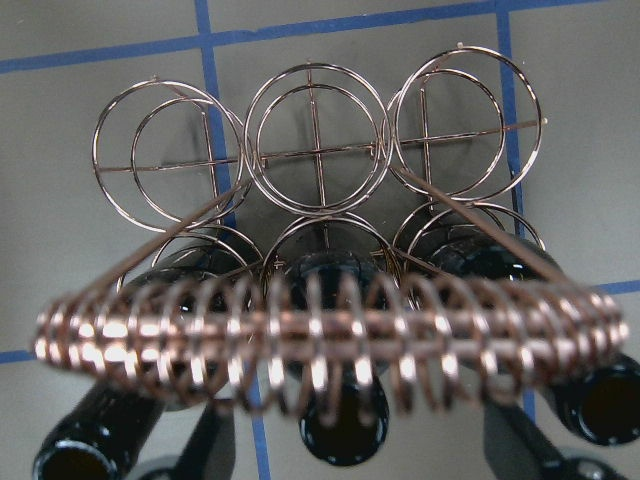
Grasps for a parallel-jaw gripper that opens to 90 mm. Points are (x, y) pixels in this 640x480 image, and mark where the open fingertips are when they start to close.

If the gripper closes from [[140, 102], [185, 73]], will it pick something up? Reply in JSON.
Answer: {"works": false, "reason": "finger_hits_object"}

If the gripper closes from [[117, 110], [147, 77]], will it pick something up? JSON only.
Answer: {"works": false, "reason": "blocked"}

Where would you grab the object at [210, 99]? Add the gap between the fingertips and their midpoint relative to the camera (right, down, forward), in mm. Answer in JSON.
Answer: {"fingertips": [[182, 112], [192, 73]], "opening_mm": 32, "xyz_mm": [-109, -113, 363]}

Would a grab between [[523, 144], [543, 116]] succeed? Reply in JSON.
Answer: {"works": false, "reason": "finger_hits_object"}

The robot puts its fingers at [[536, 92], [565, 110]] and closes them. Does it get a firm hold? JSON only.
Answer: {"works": false, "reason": "slips"}

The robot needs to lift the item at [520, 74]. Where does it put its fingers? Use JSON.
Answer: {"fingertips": [[512, 129], [542, 147]]}

